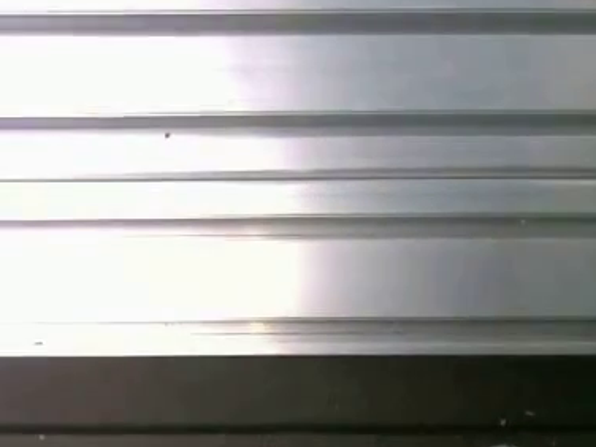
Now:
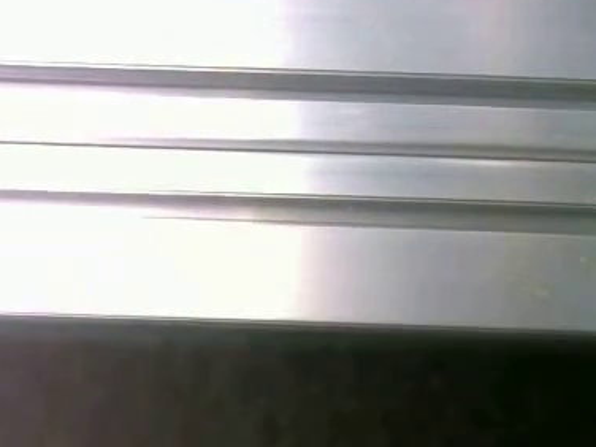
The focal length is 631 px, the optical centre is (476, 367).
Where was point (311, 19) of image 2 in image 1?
[499, 70]
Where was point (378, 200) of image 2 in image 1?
[556, 216]
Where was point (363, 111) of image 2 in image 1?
[543, 144]
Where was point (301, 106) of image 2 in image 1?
[494, 142]
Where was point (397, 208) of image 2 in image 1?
[571, 221]
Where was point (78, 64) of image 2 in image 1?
[314, 114]
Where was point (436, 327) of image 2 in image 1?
out of view
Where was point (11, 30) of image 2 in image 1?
[260, 90]
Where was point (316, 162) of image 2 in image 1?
[505, 186]
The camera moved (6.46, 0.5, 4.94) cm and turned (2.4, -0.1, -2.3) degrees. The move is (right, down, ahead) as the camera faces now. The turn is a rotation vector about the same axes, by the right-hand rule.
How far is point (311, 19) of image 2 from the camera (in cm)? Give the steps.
Same point in image 1: (499, 70)
Lens distortion: small
With the camera's turn undone = (499, 70) rotated by (-2.4, 0.1, 2.3) degrees = (511, 103)
Parallax in x = 511 - 311 = 200 px
Pixels from centre = 511 - 476 = 35 px
Depth = (focal length · move right - pixels from centre · move ahead) / parallax = (631 · 6.46 - 35 · 4.94) / 200 = (4076.26 - 172.9) / 200 = 3903.36 / 200 = 19.5 cm
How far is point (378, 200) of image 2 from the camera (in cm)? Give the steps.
Same point in image 1: (556, 216)
Lens distortion: small
With the camera's turn undone = (556, 216) rotated by (-2.4, 0.1, 2.3) degrees = (562, 247)
Parallax in x = 562 - 378 = 184 px
Pixels from centre = 562 - 476 = 86 px
Depth = (focal length · move right - pixels from centre · move ahead) / parallax = (631 · 6.46 - 86 · 4.94) / 184 = (4076.26 - 424.84) / 184 = 3651.42 / 184 = 19.8 cm
